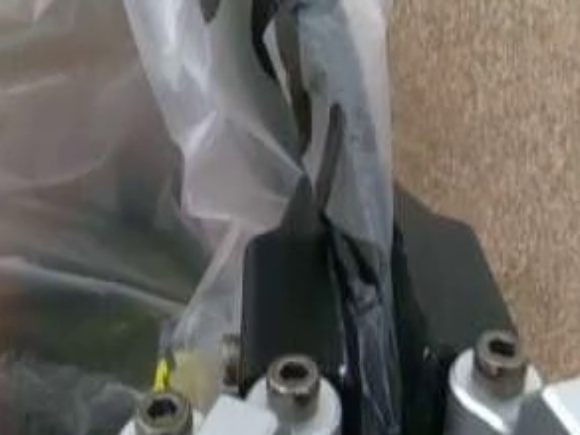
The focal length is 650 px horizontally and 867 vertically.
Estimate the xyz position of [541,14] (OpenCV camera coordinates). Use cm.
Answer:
(14.8, -9.0, 38.1)

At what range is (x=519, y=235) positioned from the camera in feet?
1.165

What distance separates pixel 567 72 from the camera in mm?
372

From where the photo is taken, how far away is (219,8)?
11.2 cm

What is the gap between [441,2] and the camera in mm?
390

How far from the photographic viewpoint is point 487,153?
367mm

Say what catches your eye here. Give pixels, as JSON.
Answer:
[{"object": "film", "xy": [42, 124]}]

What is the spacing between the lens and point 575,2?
380 mm

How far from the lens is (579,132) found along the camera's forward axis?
0.364m

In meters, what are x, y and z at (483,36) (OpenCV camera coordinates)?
(0.114, -0.080, 0.382)

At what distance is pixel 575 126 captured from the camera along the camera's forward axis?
0.365m
